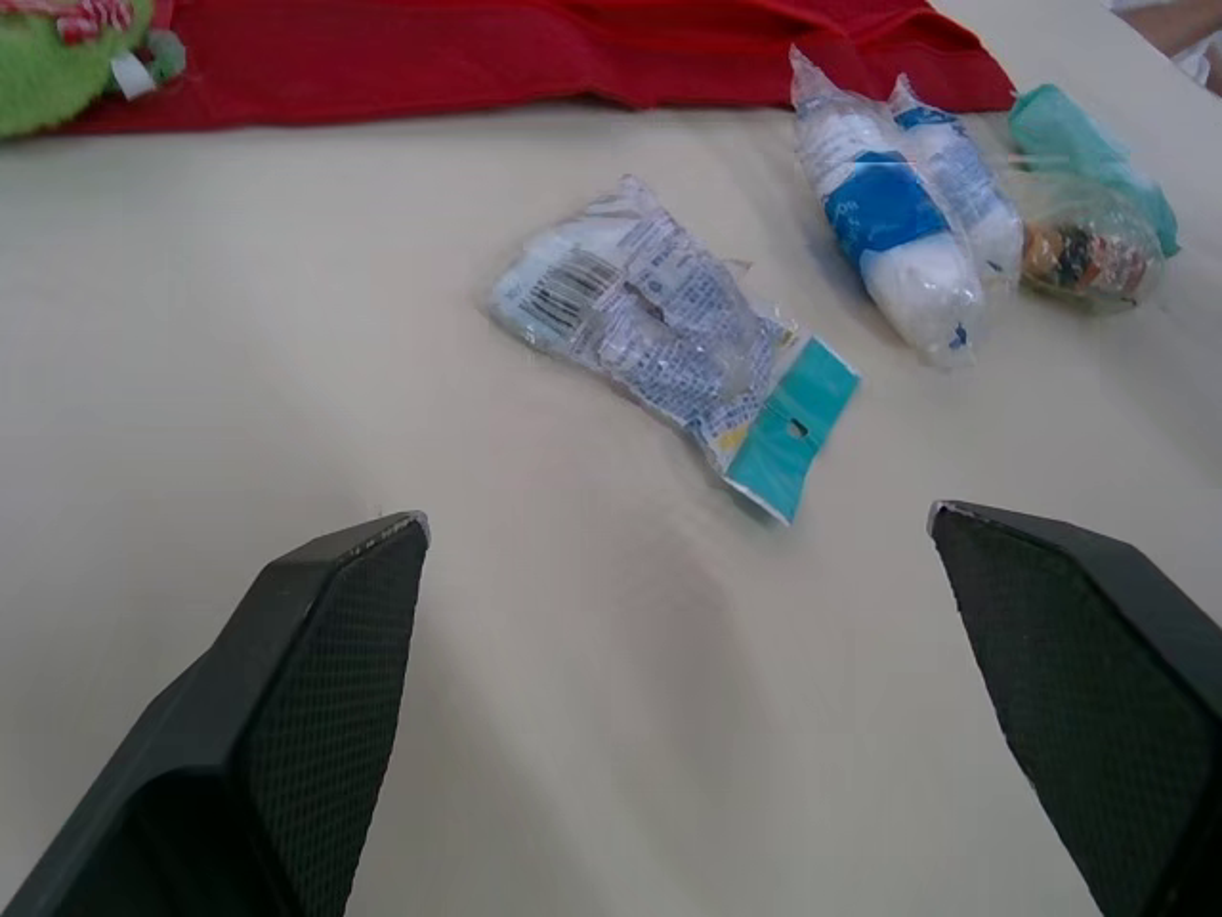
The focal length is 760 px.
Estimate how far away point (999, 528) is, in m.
0.086
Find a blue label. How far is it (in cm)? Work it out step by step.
Position in the image: (881, 211)
Opposite edges: (833, 226), (921, 185)
Size in the image = sqrt((921 - 833)^2 + (226 - 185)^2) = 97 px
True size: about 2.9 cm
Distance = focal length * true size / size in the image = 760 * 2.9 / 97 = 22.7 cm
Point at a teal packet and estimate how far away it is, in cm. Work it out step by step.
Position in the image: (1054, 132)
Opposite edges: (1016, 103), (1177, 244)
Size in the image = sqrt((1177 - 1016)^2 + (244 - 103)^2) = 214 px
True size: about 10.2 cm
Distance = focal length * true size / size in the image = 760 * 10.2 / 214 = 36.2 cm
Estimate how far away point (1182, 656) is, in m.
0.061
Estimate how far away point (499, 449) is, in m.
0.158
